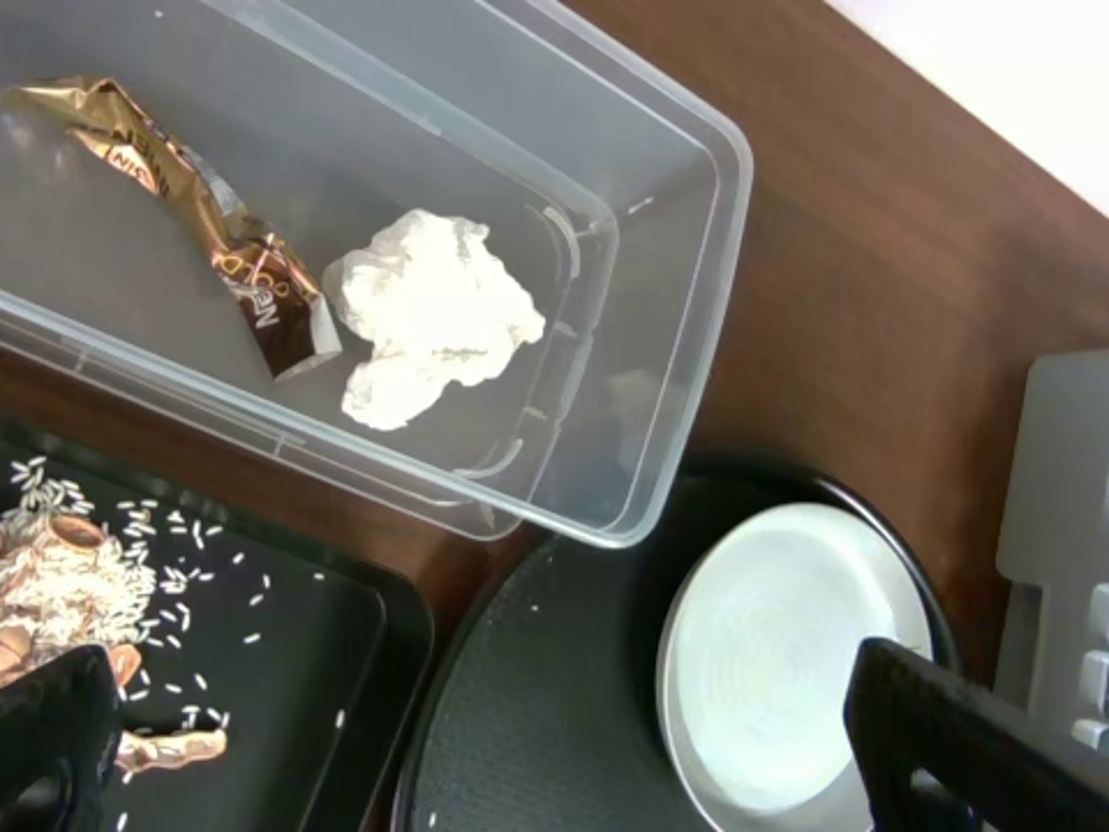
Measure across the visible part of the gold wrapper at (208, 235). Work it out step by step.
True size: about 14.0 cm
Endpoints: (56, 79), (327, 357)
Apparent size = sqrt((327 - 56)^2 + (357 - 79)^2) = 388 px
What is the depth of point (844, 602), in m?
0.438
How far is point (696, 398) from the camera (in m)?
0.291
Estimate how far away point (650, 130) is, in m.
0.327
